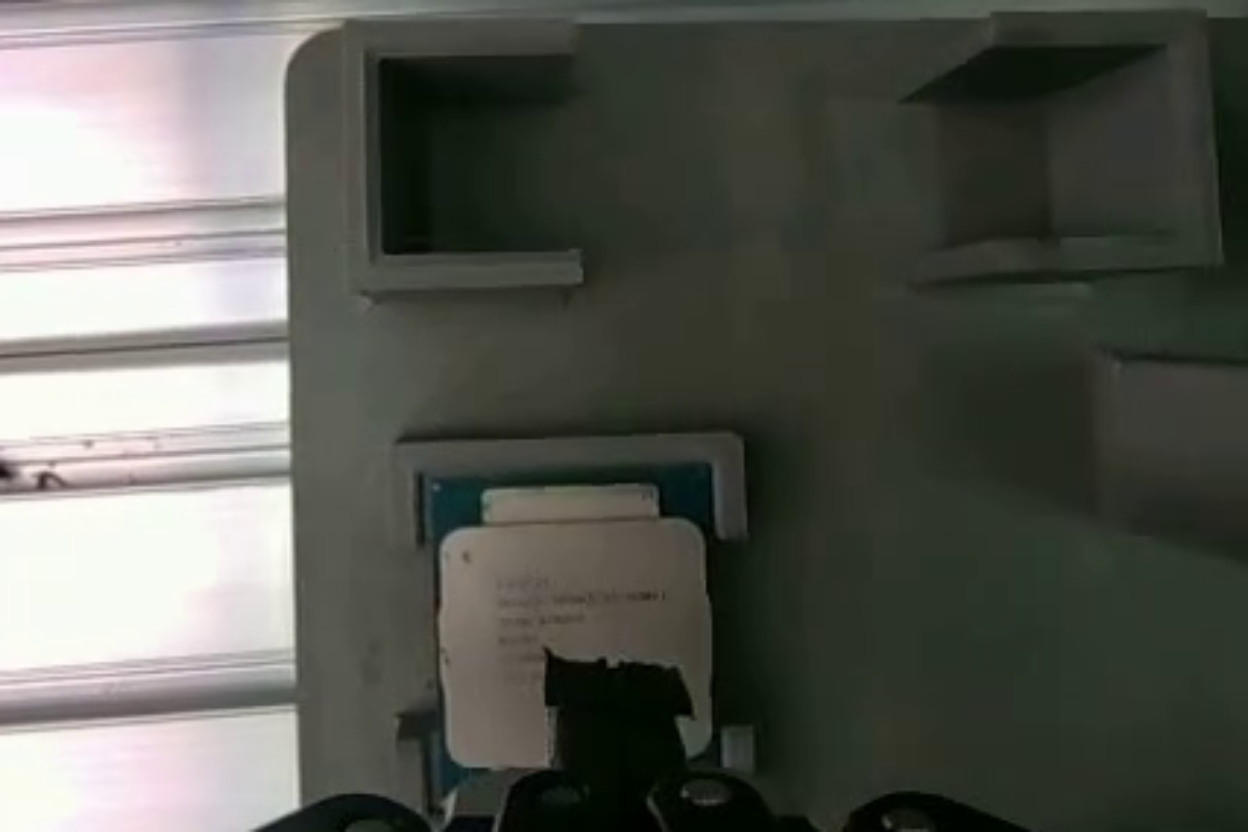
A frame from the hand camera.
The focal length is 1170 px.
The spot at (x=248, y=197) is 0.0 centimetres above the table.
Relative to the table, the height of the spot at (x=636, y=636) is 2.2 centimetres.
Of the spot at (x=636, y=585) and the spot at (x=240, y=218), the spot at (x=240, y=218) is lower.
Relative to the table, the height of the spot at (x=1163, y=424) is 2.3 centimetres.
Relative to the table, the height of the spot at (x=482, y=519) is 1.9 centimetres.
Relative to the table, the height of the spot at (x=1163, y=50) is 4.2 centimetres.
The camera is 20.7 centimetres above the table.
